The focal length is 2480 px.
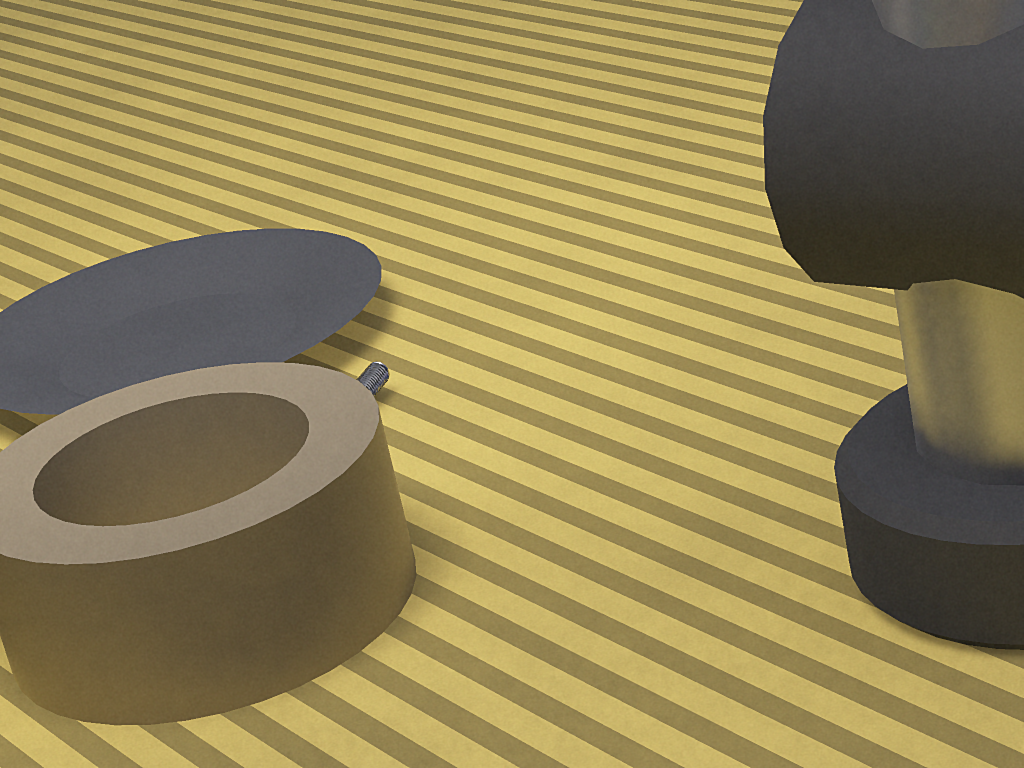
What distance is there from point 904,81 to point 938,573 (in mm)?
117

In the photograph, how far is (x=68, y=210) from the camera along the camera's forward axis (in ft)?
3.379

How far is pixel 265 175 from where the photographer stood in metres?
1.021

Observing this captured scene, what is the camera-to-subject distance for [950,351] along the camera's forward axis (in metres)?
0.580

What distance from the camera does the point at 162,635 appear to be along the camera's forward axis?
623 millimetres

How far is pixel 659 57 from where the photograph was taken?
106.2cm

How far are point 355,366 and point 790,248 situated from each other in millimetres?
263

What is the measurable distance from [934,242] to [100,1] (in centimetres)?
86.9

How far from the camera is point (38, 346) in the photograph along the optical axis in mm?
869

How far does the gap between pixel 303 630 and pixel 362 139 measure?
0.438 metres

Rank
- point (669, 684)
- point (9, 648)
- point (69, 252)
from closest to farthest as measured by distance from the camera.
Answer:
point (669, 684) < point (9, 648) < point (69, 252)

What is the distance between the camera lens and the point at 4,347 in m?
0.865

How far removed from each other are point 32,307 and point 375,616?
291 mm

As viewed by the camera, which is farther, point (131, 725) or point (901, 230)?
point (131, 725)

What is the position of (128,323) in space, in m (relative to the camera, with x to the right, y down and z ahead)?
(-0.137, -0.022, 0.886)

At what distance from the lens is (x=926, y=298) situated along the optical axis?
1.899ft

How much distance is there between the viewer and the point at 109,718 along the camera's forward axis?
0.638m

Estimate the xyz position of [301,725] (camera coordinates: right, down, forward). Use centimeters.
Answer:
(-5.3, 8.6, 62.0)

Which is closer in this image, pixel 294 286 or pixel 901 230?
pixel 901 230

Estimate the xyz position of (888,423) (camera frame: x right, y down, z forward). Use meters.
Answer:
(0.096, 0.010, 0.629)

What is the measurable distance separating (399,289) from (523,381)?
0.107 metres

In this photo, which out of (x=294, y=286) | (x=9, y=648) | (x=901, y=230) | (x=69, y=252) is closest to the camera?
(x=901, y=230)

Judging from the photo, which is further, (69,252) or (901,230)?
(69,252)
